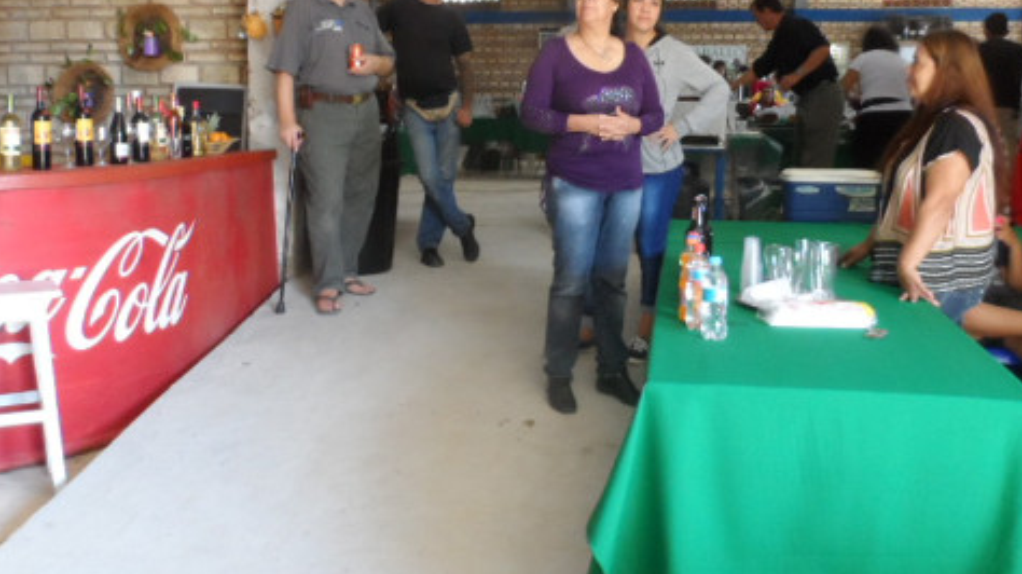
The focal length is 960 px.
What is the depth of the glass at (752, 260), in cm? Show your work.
Edges: (751, 235), (751, 287)
Physical size ~ 17.0 cm
Size in the image = 287 - 235 = 52 px
Depth = focal length * physical size / size in the image = 960 * 17.0 / 52 = 313.8 cm
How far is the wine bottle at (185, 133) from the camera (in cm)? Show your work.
Edges: (186, 109), (185, 158)
Physical size ~ 22.0 cm
Size in the image = sqrt((186 - 185)**2 + (158 - 109)**2) = 49 px
Depth = focal length * physical size / size in the image = 960 * 22.0 / 49 = 431.0 cm
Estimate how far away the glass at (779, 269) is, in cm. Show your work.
Edges: (787, 245), (789, 294)
Physical size ~ 16.3 cm
Size in the image = sqrt((789 - 787)**2 + (294 - 245)**2) = 49 px
Depth = focal length * physical size / size in the image = 960 * 16.3 / 49 = 319.3 cm
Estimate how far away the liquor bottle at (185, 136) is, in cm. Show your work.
Edges: (186, 108), (186, 157)
Physical size ~ 22.5 cm
Size in the image = 157 - 108 = 49 px
Depth = focal length * physical size / size in the image = 960 * 22.5 / 49 = 440.8 cm
